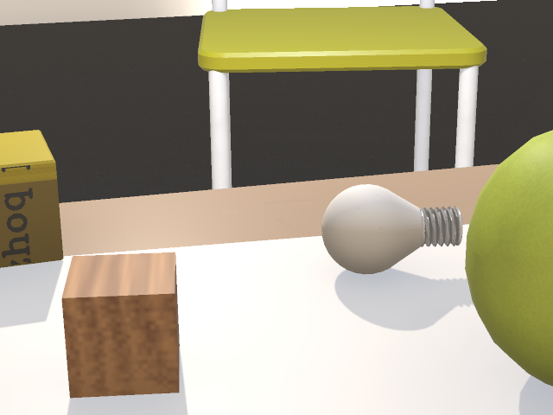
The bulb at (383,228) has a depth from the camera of 0.358 m.
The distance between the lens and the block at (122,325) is 0.290 m.
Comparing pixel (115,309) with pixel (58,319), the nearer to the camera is pixel (115,309).
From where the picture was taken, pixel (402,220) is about 0.362 m away.
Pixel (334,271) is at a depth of 0.378 m.
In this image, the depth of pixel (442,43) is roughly 1.654 m.
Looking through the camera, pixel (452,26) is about 1.794 m away.
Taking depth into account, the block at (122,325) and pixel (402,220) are 0.114 m apart.
